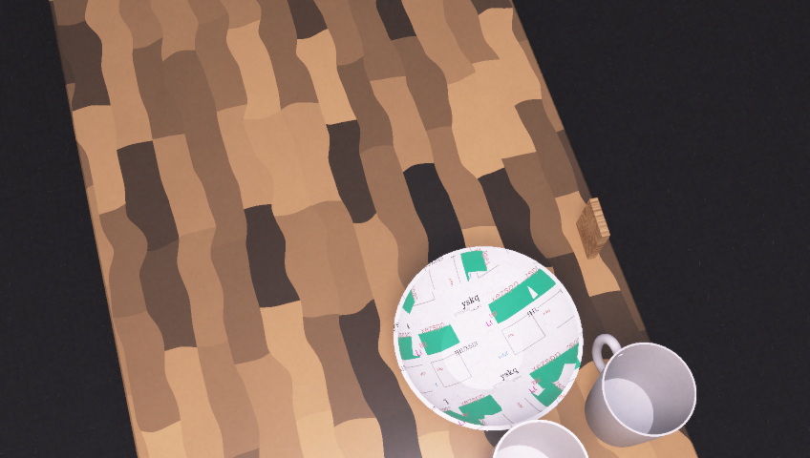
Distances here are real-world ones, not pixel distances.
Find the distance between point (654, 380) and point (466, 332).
20.2cm.
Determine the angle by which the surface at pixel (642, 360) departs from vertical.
4 deg.
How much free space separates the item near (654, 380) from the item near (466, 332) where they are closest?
1.2cm.
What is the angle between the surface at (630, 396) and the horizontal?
0 deg.
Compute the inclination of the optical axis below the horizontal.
68 deg.
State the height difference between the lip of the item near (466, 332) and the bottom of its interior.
5.4cm.
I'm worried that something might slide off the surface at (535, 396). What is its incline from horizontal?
47 deg.
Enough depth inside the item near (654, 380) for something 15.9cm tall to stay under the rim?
Nope.
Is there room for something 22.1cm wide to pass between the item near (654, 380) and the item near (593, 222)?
Nope.
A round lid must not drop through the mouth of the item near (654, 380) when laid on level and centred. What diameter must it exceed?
8.7cm.
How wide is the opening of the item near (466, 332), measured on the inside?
18.6cm.
